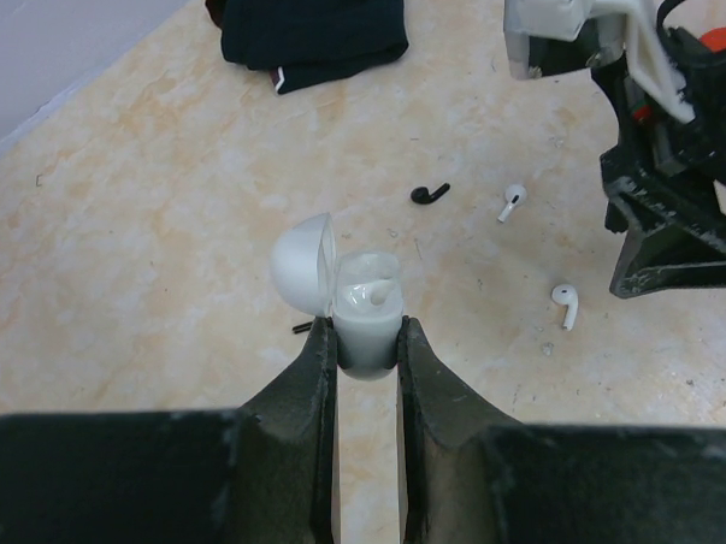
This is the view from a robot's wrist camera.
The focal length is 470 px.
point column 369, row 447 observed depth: 32.8 cm
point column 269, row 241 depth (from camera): 40.4 cm
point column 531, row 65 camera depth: 17.1 cm
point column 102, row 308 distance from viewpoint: 41.5 cm
